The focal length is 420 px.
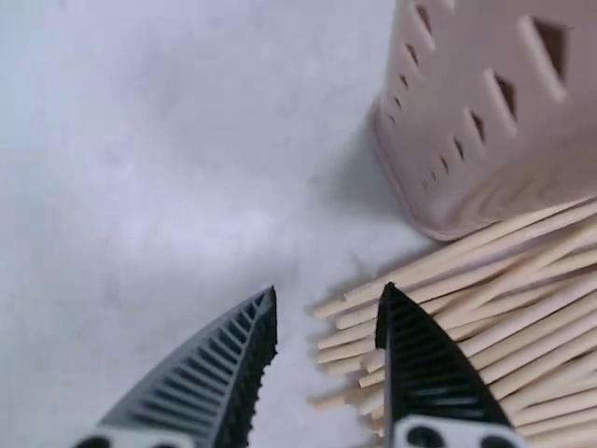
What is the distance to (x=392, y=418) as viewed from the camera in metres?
0.085

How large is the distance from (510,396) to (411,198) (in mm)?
82

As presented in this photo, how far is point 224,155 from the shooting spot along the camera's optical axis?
18.4 cm

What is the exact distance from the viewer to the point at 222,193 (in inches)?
7.18

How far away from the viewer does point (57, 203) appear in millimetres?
191

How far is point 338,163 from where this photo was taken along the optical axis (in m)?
0.178

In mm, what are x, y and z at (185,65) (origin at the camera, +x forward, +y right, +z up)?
(189, -47, 68)

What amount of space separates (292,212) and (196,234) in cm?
4.3

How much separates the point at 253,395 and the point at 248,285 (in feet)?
0.246

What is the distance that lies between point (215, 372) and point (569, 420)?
14.8 cm

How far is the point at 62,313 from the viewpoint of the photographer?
0.188 meters

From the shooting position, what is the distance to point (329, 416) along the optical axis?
17.2 centimetres

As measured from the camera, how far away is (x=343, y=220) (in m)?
0.176

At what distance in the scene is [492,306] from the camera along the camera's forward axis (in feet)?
0.517

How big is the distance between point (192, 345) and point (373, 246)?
0.091 meters

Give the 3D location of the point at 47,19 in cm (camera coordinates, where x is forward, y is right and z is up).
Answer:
(20.0, -11.4, 9.4)

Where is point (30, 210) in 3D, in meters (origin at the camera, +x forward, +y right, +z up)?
(0.193, -0.117, 0.004)

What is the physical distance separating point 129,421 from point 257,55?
0.497 ft
